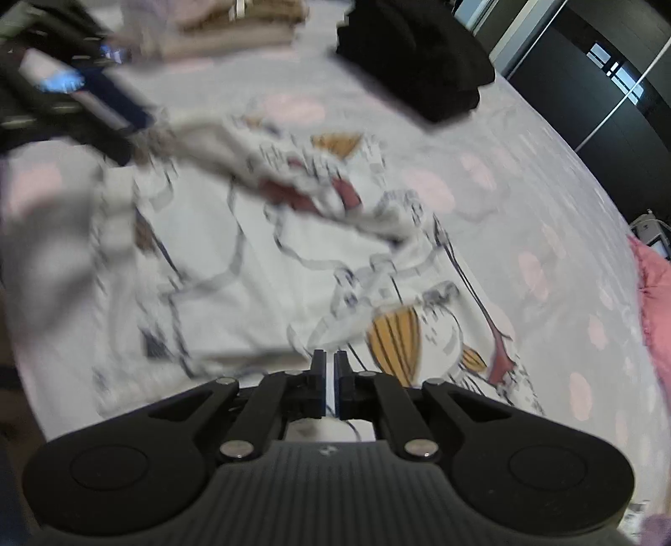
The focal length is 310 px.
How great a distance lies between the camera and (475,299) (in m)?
0.27

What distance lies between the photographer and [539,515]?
32mm

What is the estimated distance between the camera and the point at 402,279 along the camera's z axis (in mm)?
254

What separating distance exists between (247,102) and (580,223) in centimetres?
73.7

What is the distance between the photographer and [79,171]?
20.8 centimetres

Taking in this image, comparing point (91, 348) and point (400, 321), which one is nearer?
point (91, 348)

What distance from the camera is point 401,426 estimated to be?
6.6 centimetres

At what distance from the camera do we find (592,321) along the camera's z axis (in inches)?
15.03

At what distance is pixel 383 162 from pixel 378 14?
0.952 feet

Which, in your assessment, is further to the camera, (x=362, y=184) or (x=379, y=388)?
(x=362, y=184)

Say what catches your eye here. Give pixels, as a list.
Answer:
- dark wardrobe (608, 84)

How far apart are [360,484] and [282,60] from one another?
53.3 cm

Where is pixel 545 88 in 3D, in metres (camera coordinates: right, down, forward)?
(1.593, -1.438, 1.580)

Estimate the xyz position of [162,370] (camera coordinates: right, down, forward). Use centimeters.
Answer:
(-10.3, 5.3, 16.8)

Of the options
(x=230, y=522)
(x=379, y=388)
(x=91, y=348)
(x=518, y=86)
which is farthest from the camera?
(x=518, y=86)

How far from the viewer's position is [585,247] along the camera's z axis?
0.51 metres

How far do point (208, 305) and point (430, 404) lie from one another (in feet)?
0.51

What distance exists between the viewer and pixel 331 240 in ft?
0.81
